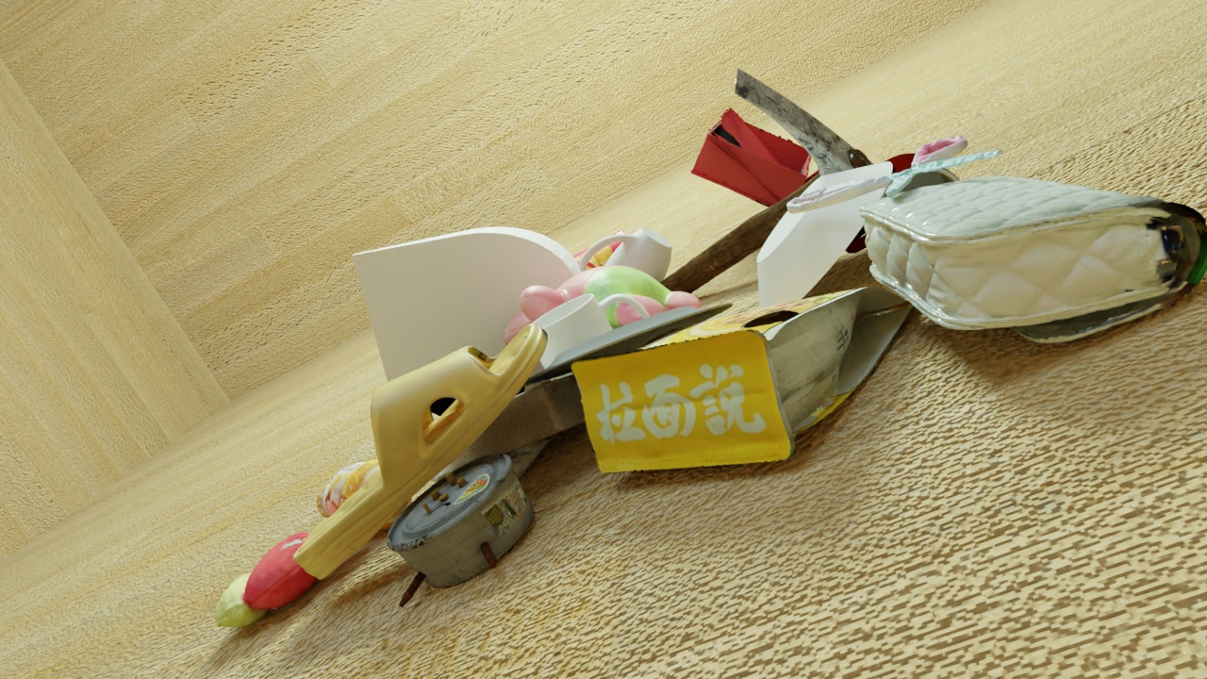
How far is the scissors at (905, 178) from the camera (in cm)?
64.3
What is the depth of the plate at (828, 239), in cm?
76.0
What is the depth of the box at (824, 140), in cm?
105.2
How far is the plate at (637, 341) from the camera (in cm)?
69.2
